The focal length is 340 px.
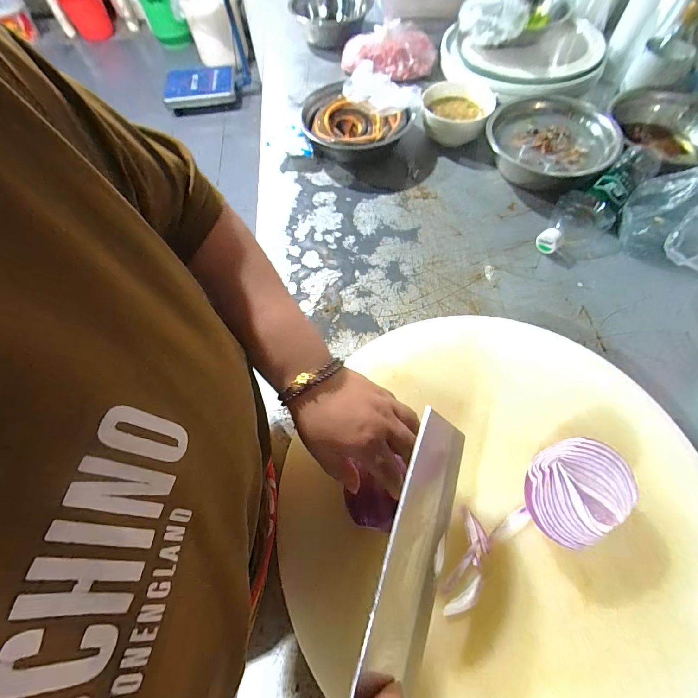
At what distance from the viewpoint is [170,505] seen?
160 millimetres

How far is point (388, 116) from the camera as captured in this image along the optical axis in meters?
0.612

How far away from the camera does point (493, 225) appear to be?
554 mm

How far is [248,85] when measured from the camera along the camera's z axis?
2107mm

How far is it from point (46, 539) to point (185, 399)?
0.236ft

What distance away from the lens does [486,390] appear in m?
0.385

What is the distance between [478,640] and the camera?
0.945ft

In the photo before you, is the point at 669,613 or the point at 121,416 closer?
the point at 121,416

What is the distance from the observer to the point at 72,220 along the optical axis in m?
0.151

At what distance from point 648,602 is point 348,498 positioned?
0.270 m

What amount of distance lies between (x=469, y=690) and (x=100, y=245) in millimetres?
403

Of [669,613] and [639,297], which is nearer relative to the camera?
[669,613]

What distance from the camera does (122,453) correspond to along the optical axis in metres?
0.146

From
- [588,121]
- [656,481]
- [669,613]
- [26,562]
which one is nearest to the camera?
[26,562]

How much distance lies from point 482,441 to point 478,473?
0.113ft

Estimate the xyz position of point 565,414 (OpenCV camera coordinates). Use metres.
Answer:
(0.233, 0.070, 0.369)

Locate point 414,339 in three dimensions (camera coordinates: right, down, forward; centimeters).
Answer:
(7.8, -1.2, 41.3)

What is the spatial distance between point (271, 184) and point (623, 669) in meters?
0.754

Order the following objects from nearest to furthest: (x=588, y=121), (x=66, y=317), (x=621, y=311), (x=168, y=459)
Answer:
(x=66, y=317)
(x=168, y=459)
(x=621, y=311)
(x=588, y=121)

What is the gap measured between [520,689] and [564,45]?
105.3 centimetres

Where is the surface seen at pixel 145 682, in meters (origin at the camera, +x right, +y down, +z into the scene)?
(-0.083, 0.136, 0.139)

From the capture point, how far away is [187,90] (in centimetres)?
207.3

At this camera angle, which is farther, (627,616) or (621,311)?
(621,311)
